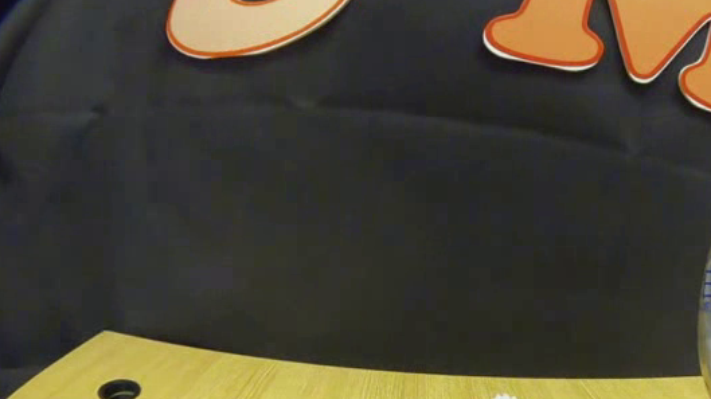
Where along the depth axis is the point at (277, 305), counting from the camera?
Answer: approximately 513 mm
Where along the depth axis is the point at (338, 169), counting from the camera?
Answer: approximately 488 mm
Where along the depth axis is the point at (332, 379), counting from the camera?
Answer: approximately 478 mm
